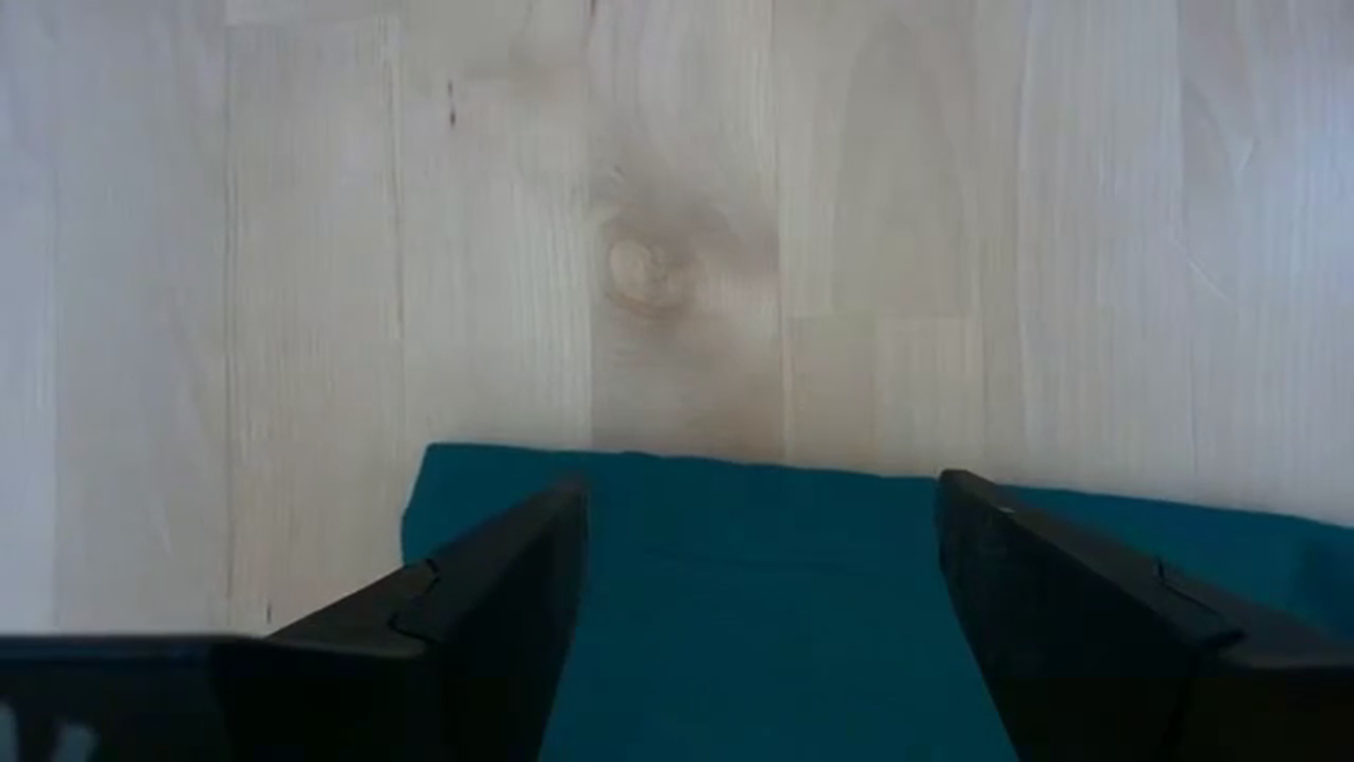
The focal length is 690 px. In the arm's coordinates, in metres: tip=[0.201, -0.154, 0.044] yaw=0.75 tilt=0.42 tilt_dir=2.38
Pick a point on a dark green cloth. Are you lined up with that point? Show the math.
Dark green cloth: pixel (739, 614)
Where the gripper would land: (734, 487)
Error right in the image ~ 0.001 m
Error up in the image ~ -0.027 m
Image right, in the arm's axes = (cos(yaw), sin(yaw)) = (cos(0.75), sin(0.75)) = (0.732, 0.682)
Image up, in the arm's axes = (-sin(yaw), cos(yaw)) = (-0.682, 0.732)
Move = error right * image right + error up * image up = 0.001 * (0.732, 0.682) + (-0.027) * (-0.682, 0.732) = (0.019, -0.019) m
Goal = tip + move = (0.201, -0.154) + (0.019, -0.019) = (0.220, -0.173) m
Length of the move = sqrt(0.019**2 + (-0.019)**2) = 0.027 m
Lined up (within 0.02 m)? 0.027 >= 0.02, so no
